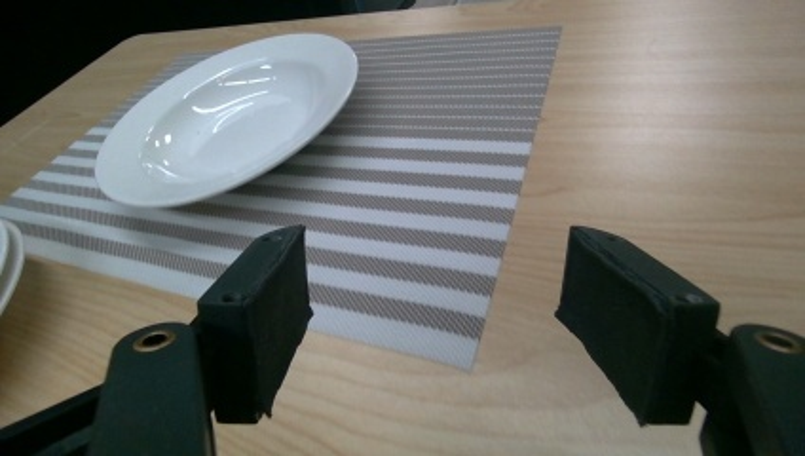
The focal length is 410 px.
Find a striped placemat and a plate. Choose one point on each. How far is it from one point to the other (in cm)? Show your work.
Striped placemat: pixel (397, 187), depth ≈ 26.3 cm
Plate: pixel (238, 111), depth ≈ 36.0 cm
Offset across the image ≈ 16.0 cm
Depth offset = 36.0 - 26.3 = 9.7 cm
Straight-line distance = √(offset across the image² + depth offset²) = √(16.0² + 9.7²) = 18.7 cm
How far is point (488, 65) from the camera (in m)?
0.329
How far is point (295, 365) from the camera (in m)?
0.199
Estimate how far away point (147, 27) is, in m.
1.188
